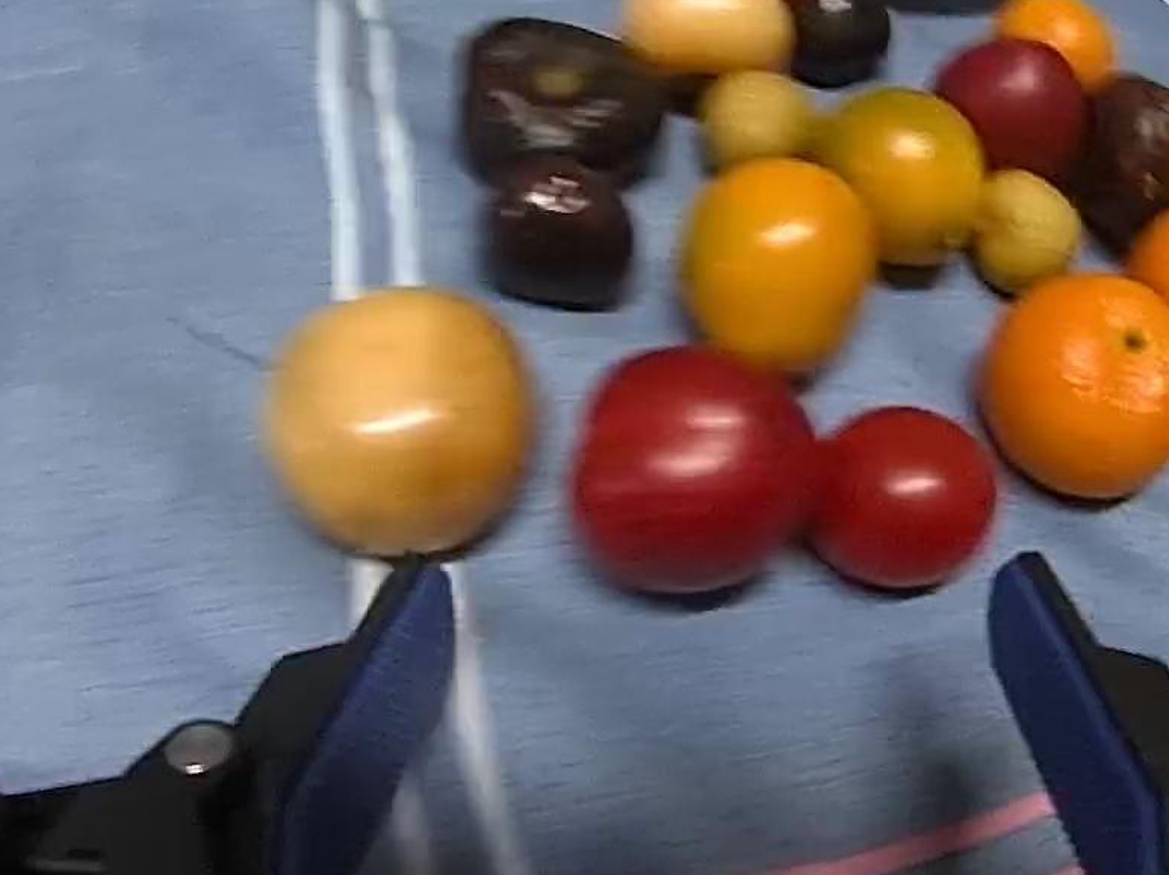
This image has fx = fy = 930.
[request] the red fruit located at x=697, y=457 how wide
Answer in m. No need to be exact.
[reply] Approx. 0.04 metres
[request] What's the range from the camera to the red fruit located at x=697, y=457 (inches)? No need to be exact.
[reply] Approx. 5 inches
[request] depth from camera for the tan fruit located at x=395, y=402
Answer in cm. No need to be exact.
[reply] Approx. 13 centimetres
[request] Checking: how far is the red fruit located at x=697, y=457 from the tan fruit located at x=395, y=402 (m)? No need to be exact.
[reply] Approx. 0.05 metres
